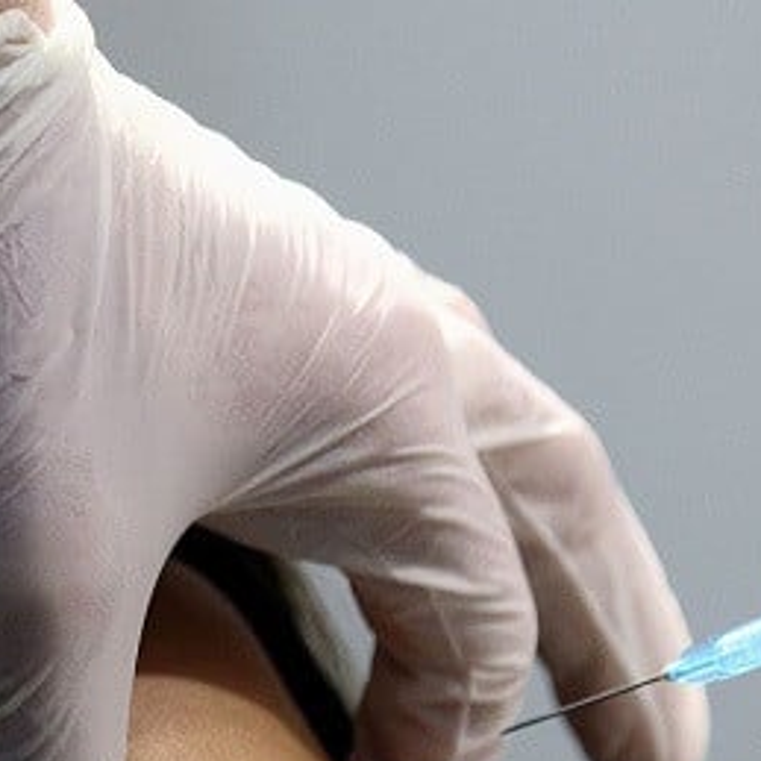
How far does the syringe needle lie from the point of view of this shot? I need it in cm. 53.0
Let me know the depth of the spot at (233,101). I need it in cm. 63.0
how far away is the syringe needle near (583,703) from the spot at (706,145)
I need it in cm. 14.0
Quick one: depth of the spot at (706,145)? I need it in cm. 63.1
